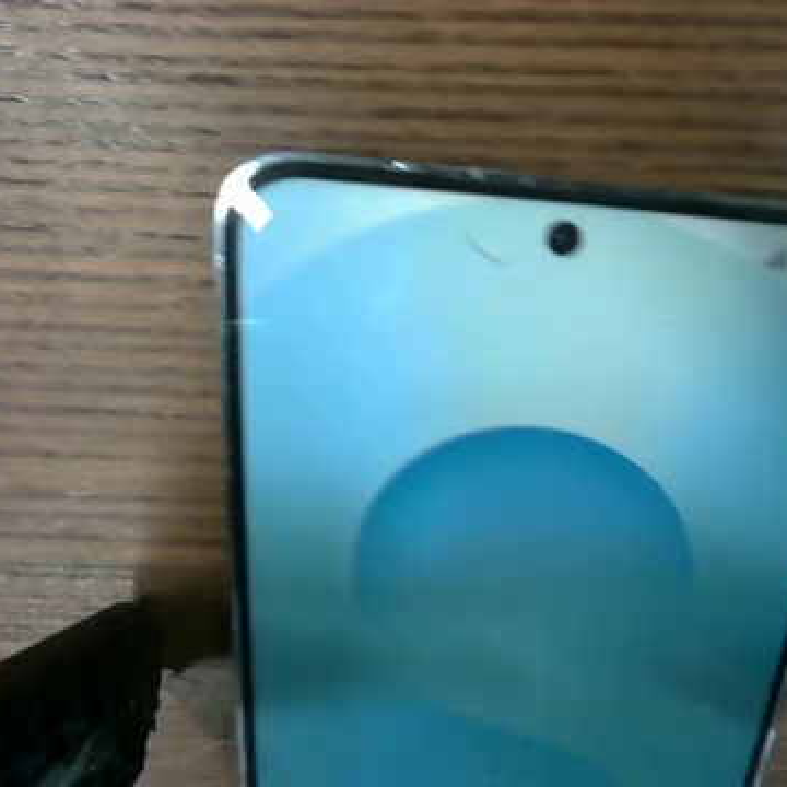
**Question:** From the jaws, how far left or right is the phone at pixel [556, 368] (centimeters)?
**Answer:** 0.7 right

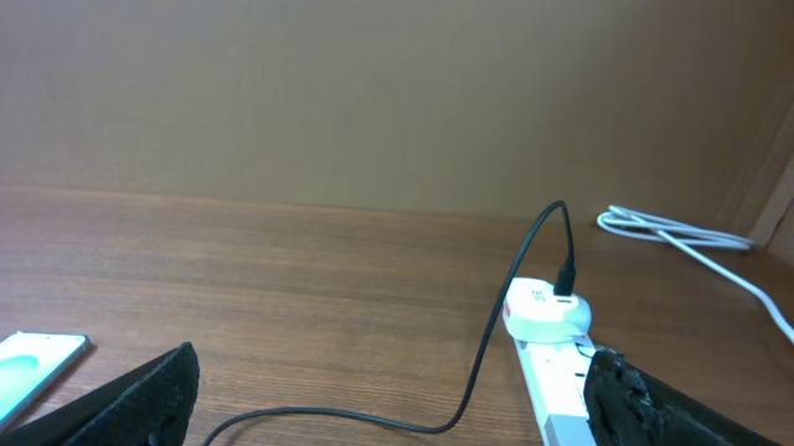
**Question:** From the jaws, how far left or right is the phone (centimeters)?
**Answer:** 28.8 left

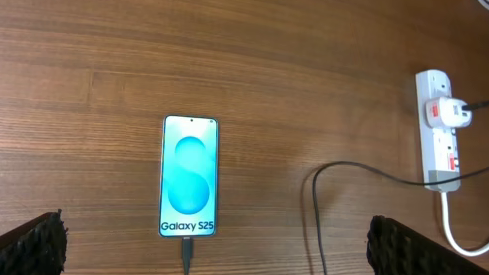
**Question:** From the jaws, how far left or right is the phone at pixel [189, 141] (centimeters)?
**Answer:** 4.1 left

